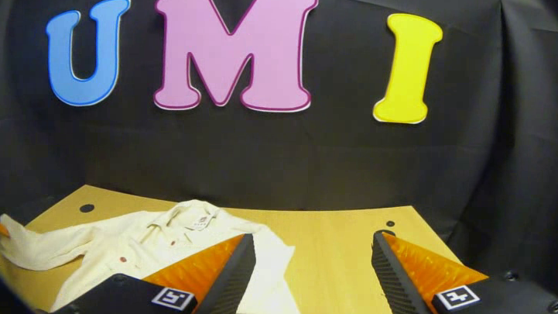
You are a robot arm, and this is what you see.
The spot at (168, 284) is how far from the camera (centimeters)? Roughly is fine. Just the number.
9

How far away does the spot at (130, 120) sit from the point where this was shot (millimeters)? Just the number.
554

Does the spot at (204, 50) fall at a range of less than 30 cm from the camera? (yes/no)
no

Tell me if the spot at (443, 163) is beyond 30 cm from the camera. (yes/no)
yes

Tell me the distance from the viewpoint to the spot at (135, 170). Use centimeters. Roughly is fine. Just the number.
65

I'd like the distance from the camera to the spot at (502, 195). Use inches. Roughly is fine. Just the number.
21

